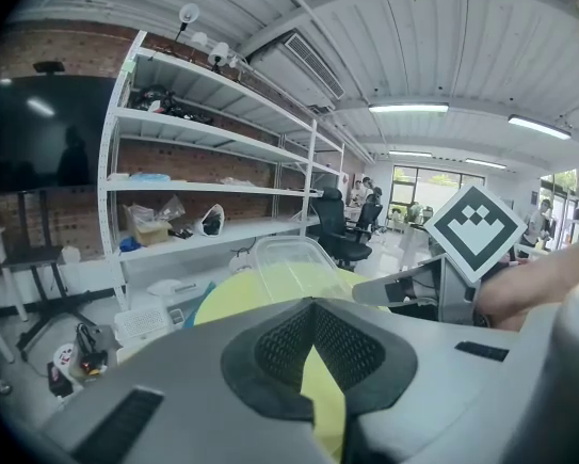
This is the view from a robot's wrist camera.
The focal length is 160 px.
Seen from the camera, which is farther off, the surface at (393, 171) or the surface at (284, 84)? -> The surface at (393, 171).
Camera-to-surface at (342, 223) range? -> 6.7 ft.
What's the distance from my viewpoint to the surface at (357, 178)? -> 16.7 ft.
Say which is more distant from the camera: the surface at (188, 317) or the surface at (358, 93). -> The surface at (358, 93).
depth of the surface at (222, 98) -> 4.0 ft.
